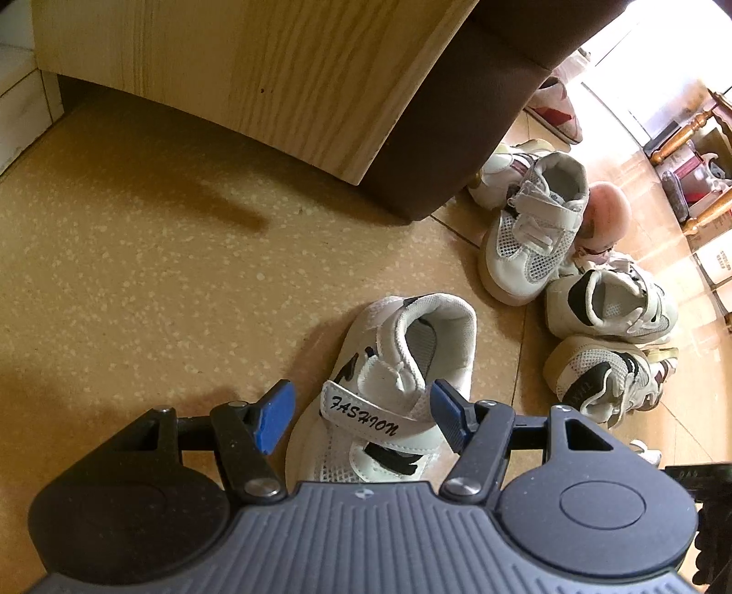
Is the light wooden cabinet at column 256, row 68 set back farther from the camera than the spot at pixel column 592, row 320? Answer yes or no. No.
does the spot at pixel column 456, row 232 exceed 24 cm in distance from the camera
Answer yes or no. Yes.
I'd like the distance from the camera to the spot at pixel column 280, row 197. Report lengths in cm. The depth is 24.7 cm.
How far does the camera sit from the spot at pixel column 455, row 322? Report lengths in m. 0.185 m.
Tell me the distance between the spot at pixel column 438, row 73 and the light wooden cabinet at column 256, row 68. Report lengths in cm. About 10.0 cm apart.
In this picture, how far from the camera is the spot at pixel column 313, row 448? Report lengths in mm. I'd say 152 mm.
